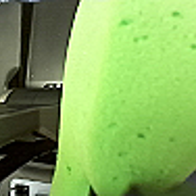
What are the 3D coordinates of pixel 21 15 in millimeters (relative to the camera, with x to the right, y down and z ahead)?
(-201, -218, 463)

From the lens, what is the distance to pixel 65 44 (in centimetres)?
46.4

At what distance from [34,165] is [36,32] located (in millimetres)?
352

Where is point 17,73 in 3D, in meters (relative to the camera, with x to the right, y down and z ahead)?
(-0.206, -0.062, 0.449)

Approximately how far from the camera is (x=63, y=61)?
45.9 centimetres

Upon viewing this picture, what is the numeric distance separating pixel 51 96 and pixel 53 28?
23.8 centimetres

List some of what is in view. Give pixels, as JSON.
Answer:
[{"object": "bright green sponge", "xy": [153, 94]}]

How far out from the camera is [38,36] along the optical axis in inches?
19.25

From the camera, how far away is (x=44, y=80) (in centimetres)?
46.3

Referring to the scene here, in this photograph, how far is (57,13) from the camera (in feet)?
1.595

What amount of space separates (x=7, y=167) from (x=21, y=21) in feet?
1.327

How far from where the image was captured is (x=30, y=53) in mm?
484

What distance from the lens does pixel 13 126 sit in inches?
7.15

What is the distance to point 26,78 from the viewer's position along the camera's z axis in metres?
0.469

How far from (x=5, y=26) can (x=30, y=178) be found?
403 millimetres
